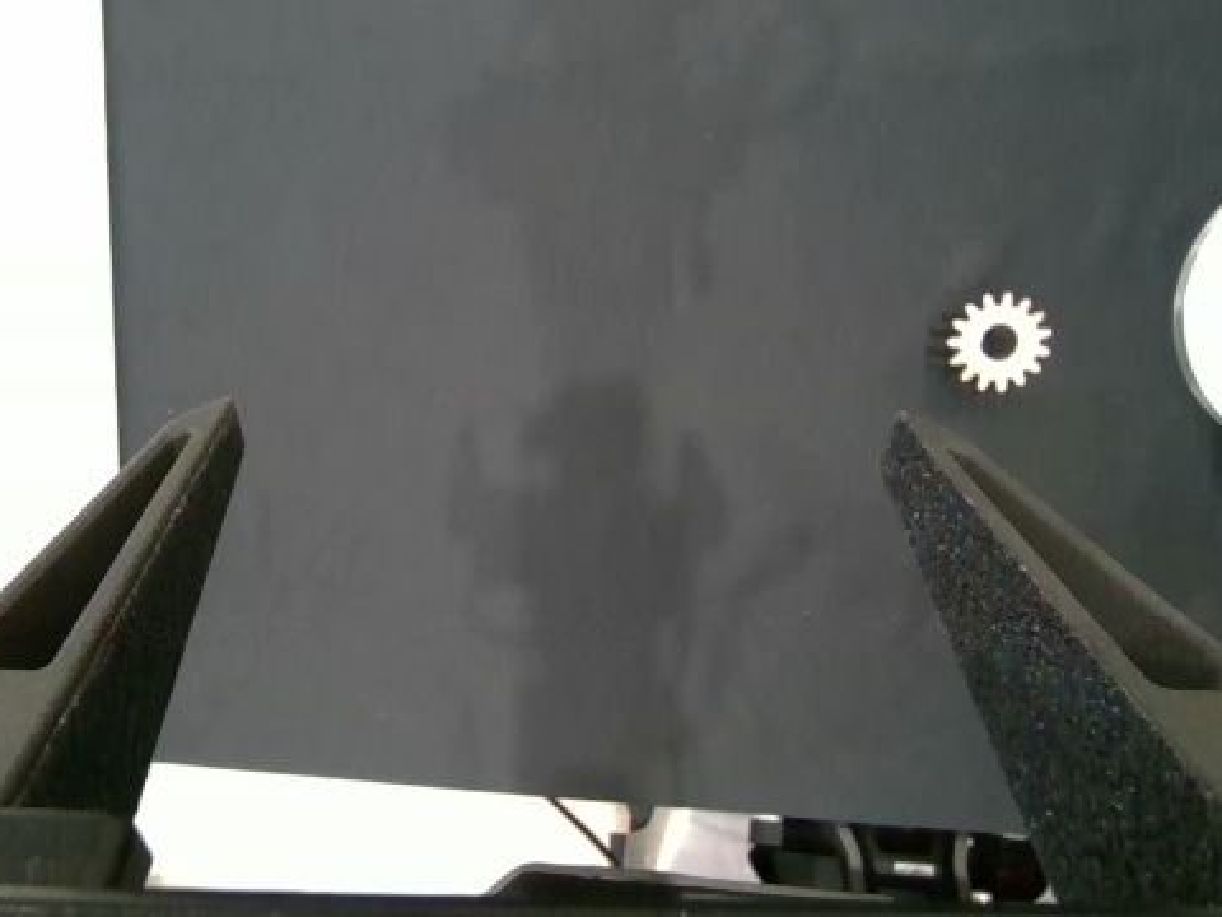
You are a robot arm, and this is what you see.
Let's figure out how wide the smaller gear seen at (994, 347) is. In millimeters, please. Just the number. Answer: 41
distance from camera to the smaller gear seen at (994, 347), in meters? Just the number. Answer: 0.365
